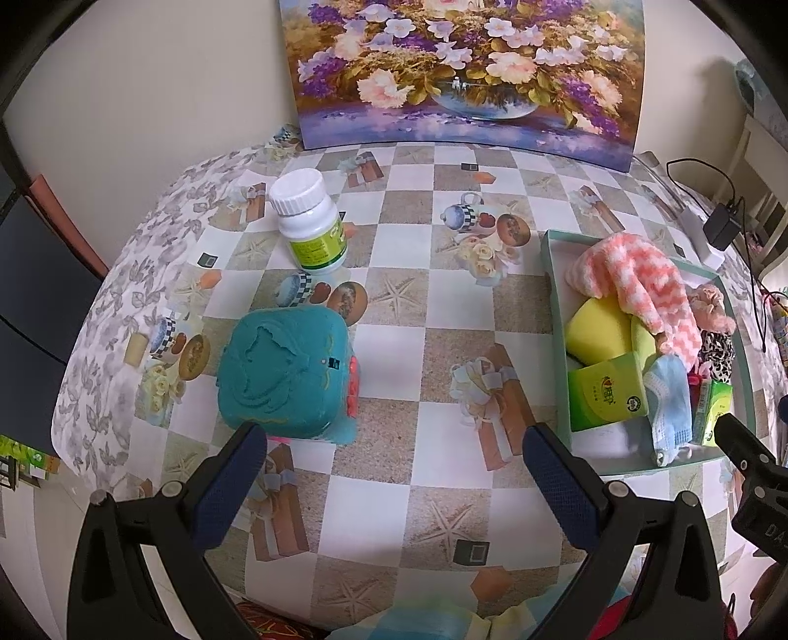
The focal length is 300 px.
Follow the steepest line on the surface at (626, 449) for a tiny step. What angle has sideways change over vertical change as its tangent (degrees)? 89°
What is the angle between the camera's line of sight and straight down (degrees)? 31°
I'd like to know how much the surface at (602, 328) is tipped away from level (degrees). 9°
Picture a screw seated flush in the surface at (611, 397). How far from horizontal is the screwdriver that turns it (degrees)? 42°
